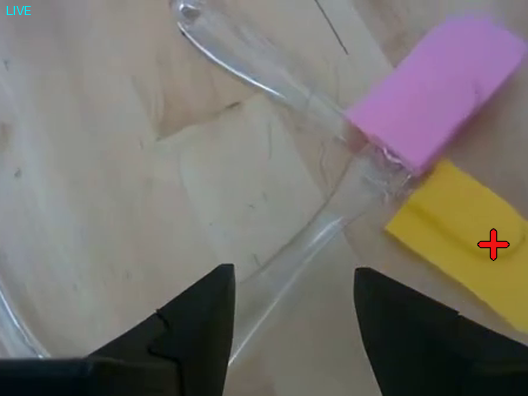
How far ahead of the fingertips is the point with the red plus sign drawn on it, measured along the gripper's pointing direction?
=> 1.4 centimetres more.
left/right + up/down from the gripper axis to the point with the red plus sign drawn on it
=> Slide 6.4 centimetres right and 0.5 centimetres up.
